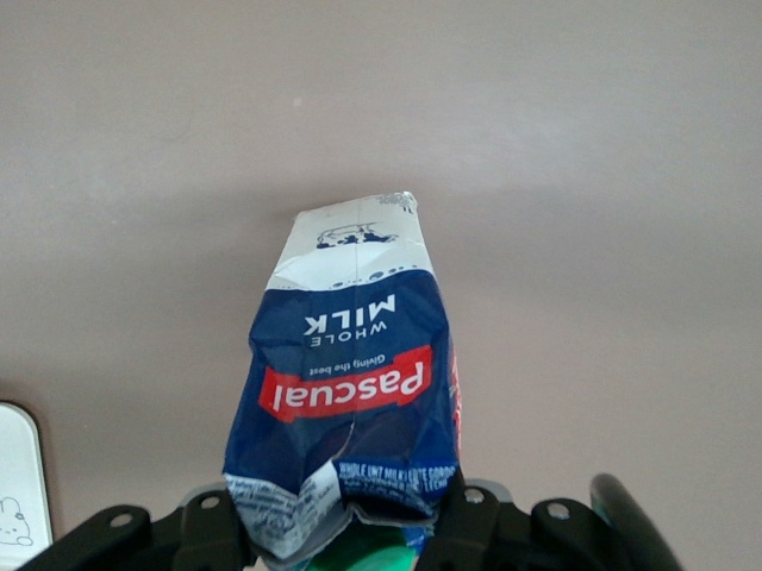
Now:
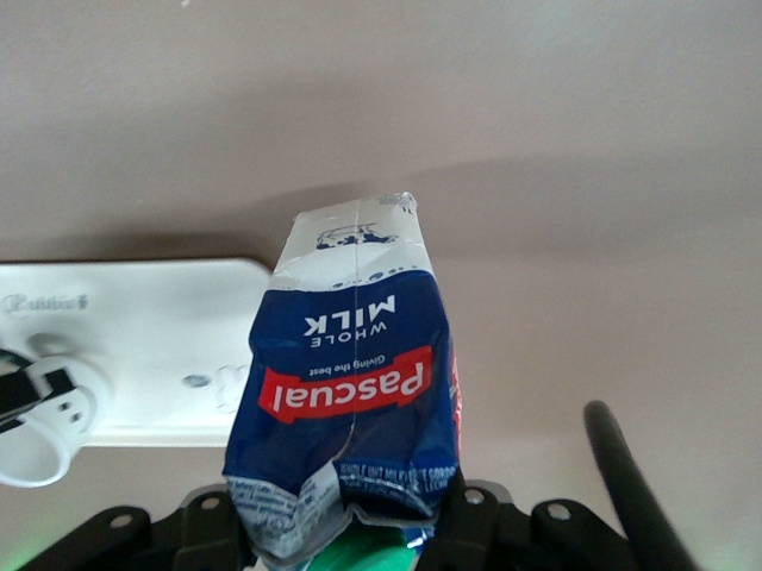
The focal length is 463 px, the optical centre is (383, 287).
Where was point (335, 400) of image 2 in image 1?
moved
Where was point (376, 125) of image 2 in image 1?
[117, 313]
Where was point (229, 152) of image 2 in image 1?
[5, 320]
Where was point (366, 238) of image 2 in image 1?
moved
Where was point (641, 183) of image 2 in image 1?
hidden
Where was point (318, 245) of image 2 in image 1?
moved
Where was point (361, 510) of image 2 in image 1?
on the gripper
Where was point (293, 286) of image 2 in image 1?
moved
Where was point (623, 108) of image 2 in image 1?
hidden
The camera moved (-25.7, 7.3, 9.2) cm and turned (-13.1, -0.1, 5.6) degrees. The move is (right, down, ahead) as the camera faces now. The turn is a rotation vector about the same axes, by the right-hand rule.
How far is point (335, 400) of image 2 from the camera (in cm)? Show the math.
In image 1: it moved, so can't triangulate
Depth ~ 11.8 cm
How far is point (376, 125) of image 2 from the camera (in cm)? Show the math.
In image 1: (117, 313)
Lens distortion: small
With the camera's turn undone = (117, 313) rotated by (13.1, 0.1, -5.6) degrees = (115, 233)
Parallax in x = 115 - 376 = -261 px
Pixels from centre = 115 - 383 = -268 px
Depth = (focal length * move right - pixels from centre * move ahead) / parallax = (463 * (-25.7) - (-268) * 9.2) / (-261) = (-11899.1 - (-2465.6)) / (-261) = -9433.5 / (-261) = 36.1 cm
